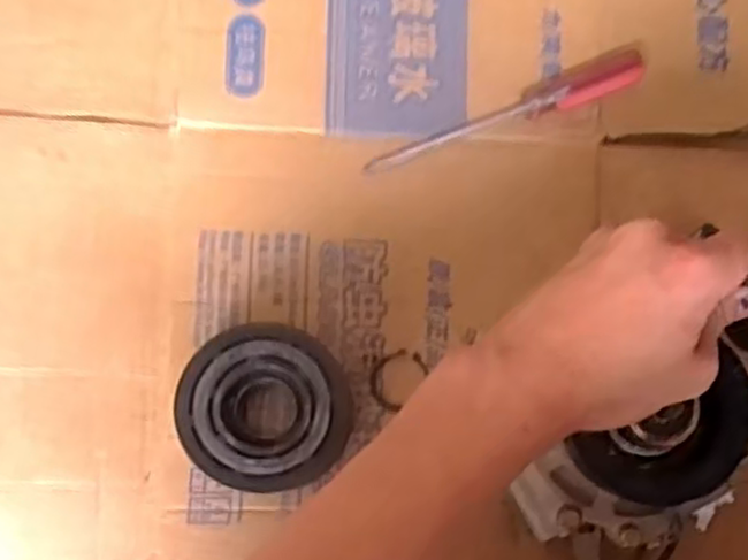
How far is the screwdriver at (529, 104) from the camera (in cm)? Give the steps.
Edge pixels: (370, 171), (643, 52)
Real span across the view ≈ 19.8 cm
Span in pixels = √((643 − 370)² + (171 − 52)²) = 298 px
Focal length ≈ 840 px
Distance = focal length × real span / span in pixels = 840 × 19.8 / 298 = 55.8 cm
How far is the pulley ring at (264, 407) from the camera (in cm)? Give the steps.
Edge pixels: (173, 407), (354, 407)
Real span across the view ≈ 11.4 cm
Span in pixels = 354 − 173 = 181 px
Distance = focal length × real span / span in pixels = 840 × 11.4 / 181 = 52.9 cm
